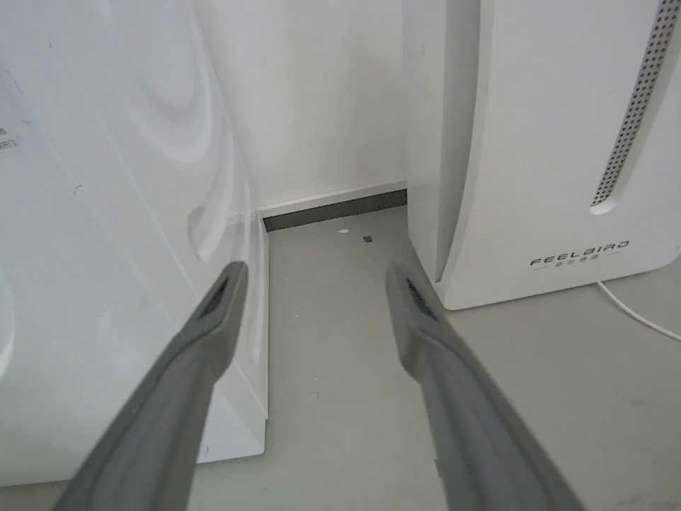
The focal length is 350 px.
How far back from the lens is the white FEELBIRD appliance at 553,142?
38.5 cm
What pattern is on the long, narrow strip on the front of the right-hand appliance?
Rows of small dark holes or dots.
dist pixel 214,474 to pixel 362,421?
21.1 cm
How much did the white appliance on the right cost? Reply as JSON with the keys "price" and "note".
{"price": null, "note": "The photo doesn't show what the appliance cost, so I can't tell."}
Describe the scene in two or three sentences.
Two white appliance-like objects stand on a grey floor with a gap between them, in front of a white wall with a dark strip along its base. A white cord runs across the floor on the right, and a couple of small bits of debris lie near the wall. Two grey gripper fingers reach into the view from the bottom.
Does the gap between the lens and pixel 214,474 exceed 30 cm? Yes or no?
Yes
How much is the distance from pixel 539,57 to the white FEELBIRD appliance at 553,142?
9.6 cm
